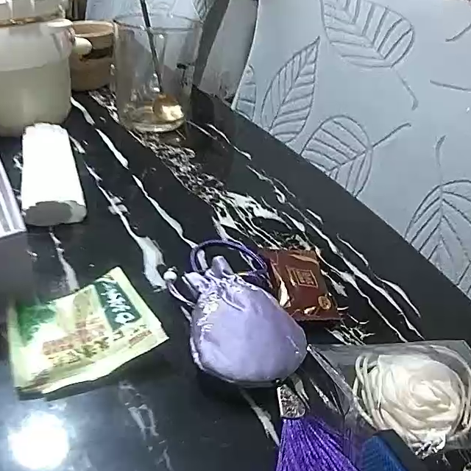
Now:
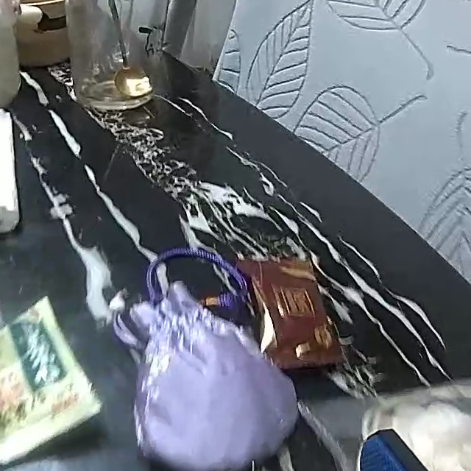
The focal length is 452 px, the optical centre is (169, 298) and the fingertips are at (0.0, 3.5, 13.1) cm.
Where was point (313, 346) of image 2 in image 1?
[318, 309]
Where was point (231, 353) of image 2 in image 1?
[261, 302]
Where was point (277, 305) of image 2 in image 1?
[290, 279]
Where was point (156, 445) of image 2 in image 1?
[209, 361]
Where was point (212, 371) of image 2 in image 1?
[248, 312]
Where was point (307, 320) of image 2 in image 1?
[313, 290]
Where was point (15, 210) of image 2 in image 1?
[84, 205]
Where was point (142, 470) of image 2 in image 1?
[194, 387]
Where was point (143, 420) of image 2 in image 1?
[198, 346]
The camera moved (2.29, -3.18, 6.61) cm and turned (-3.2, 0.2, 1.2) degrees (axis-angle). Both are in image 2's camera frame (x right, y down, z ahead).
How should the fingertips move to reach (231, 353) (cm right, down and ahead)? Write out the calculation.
Same point in image 1: (261, 302)
Lens distortion: small
Without the rotation = (261, 302) rotated by (3.2, -0.2, -1.2) degrees = (259, 275)
Parallax in y = 275 - 353 = -78 px
Pixels from centre = 275 - 298 = -23 px
Depth = (focal length · move down - pixels from centre · move ahead) / parallax = (452 · (-3.18) - (-23) · 6.61) / (-78) = (-1437.36 - (-152.03)) / (-78) = -1285.33 / (-78) = 16.5 cm
Right of the camera = (x - centre x) · depth / focal length = (231 - 169) · 16.5 / 452 = 2.3 cm
Down from the camera = (y - centre y) · depth / focal length = (353 - 298) · 16.5 / 452 = 2.0 cm
From the fingertips = (right, down, depth) - fingertips = (2.3, 2.0, 16.5) - (0.0, 3.5, 13.1) = (2.3, -1.5, 3.4) cm
Would closing now pinch that exact spot? no
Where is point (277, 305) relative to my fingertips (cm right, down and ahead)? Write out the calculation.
Same point in image 1: (290, 279)
Lens distortion: small
Without the rotation = (290, 279) rotated by (3.2, -0.2, -1.2) degrees = (288, 251)
Parallax in y = 251 - 305 = -54 px
Pixels from centre = 251 - 298 = -47 px
Depth = (focal length · move down - pixels from centre · move ahead) / parallax = (452 · (-3.18) - (-47) · 6.61) / (-54) = (-1437.36 - (-310.67)) / (-54) = -1126.69 / (-54) = 20.9 cm
Right of the camera = (x - centre x) · depth / focal length = (277 - 169) · 20.9 / 452 = 5.0 cm
Down from the camera = (y - centre y) · depth / focal length = (305 - 298) · 20.9 / 452 = 0.3 cm
From the fingertips = (right, down, depth) - fingertips = (5.0, 0.3, 20.9) - (0.0, 3.5, 13.1) = (5.0, -3.2, 7.8) cm
Would closing now pinch that exact spot? no
